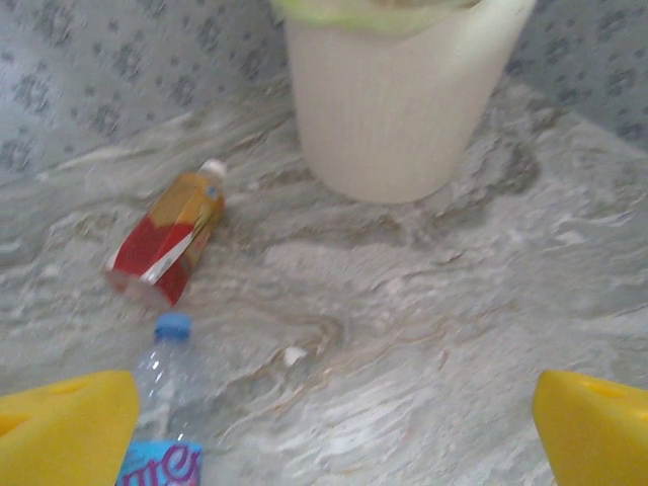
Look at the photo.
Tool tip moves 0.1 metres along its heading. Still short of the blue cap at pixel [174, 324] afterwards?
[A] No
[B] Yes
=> [B]
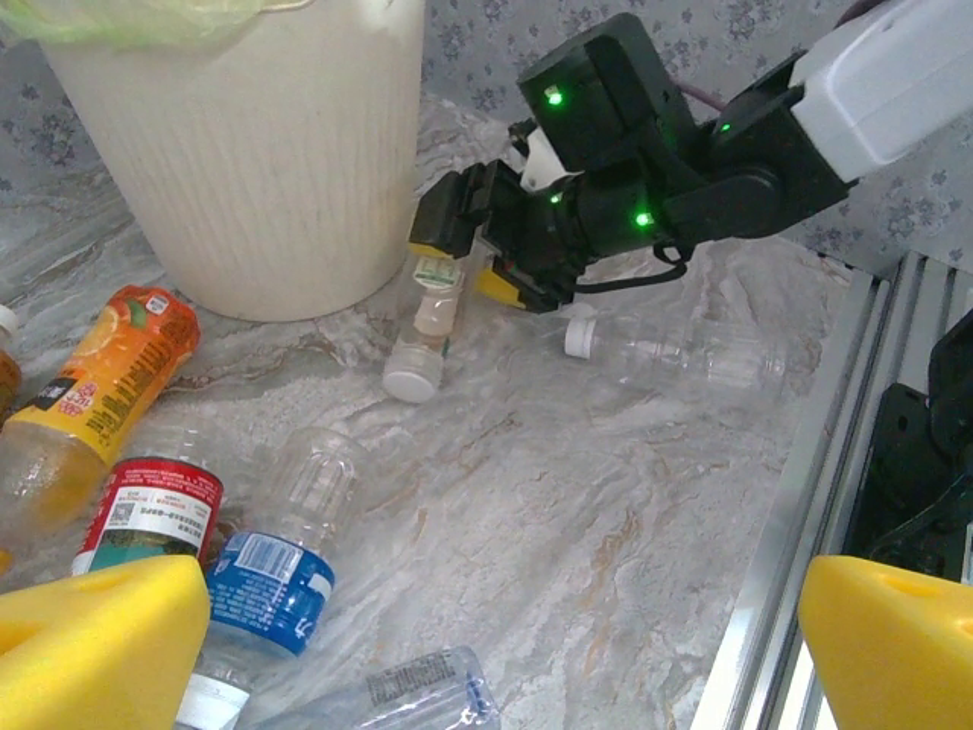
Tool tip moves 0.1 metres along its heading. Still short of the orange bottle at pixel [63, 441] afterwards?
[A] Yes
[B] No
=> [A]
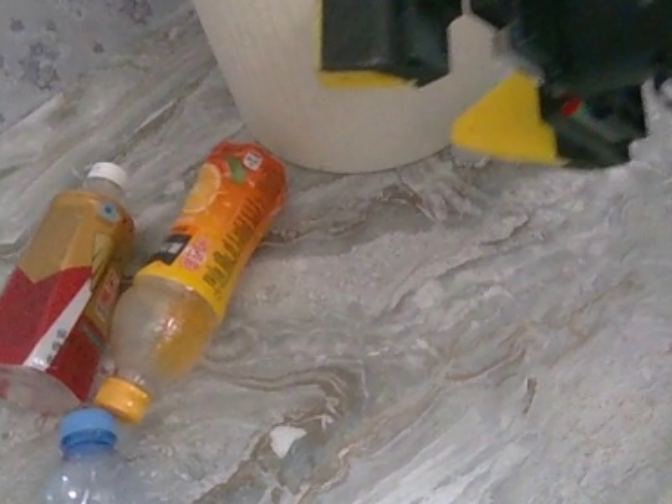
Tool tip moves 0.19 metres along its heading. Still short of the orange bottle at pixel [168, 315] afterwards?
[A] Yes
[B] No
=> [A]
